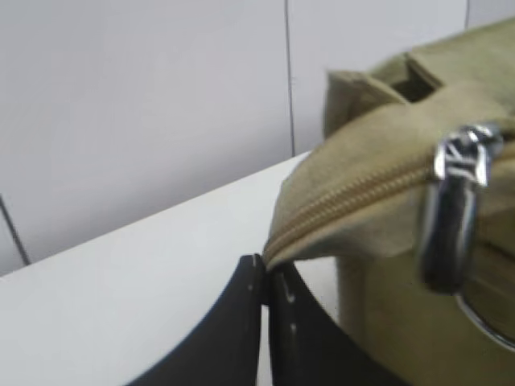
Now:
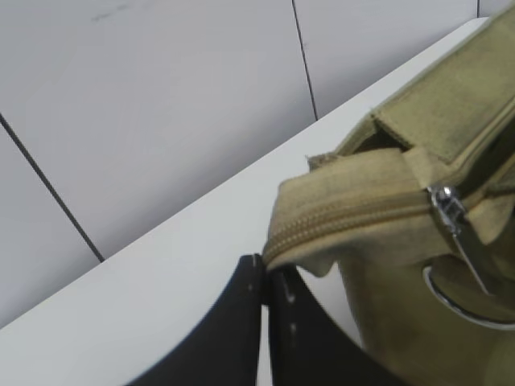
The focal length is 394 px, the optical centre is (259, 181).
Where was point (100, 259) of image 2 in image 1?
[26, 261]
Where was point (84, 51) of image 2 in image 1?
[62, 19]
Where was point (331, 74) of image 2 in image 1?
[313, 113]
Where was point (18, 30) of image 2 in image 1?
out of view
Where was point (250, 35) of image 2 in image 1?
[242, 53]
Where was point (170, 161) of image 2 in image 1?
[133, 165]
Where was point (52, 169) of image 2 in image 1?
out of view
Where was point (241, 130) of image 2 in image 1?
[216, 149]
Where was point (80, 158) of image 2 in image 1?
[29, 137]
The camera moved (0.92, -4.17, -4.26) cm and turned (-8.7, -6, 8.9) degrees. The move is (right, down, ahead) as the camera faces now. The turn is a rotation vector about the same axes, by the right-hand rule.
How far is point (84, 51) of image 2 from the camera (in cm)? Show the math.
Match in image 1: (62, 19)
Lens distortion: small
With the camera's turn undone = (62, 19) rotated by (8.7, 6, -8.9) degrees = (72, -14)
Shift in y = -14 − 51 = -65 px
Pixels from centre = -14 − 181 = -195 px
Depth = (focal length × move down − pixels from centre × move ahead) ÷ shift = (394 × (-4.17) − (-195) × (-4.26)) ÷ (-65) = (-1642.98 − 830.7) ÷ (-65) = -2473.68 ÷ (-65) = 38.1 cm
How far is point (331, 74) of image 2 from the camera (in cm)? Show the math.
Match in image 1: (313, 113)
Lens distortion: small
With the camera's turn undone = (313, 113) rotated by (8.7, 6, -8.9) degrees = (342, 36)
Shift in y = 36 − 74 = -38 px
Pixels from centre = 36 − 181 = -145 px
Depth = (focal length × move down − pixels from centre × move ahead) ÷ shift = (394 × (-4.17) − (-145) × (-4.26)) ÷ (-38) = (-1642.98 − 617.7) ÷ (-38) = -2260.68 ÷ (-38) = 59.5 cm
